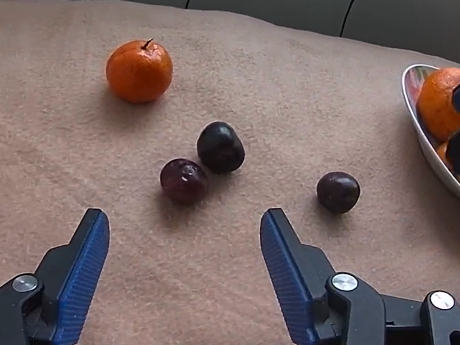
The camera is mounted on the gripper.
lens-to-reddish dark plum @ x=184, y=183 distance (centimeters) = 16
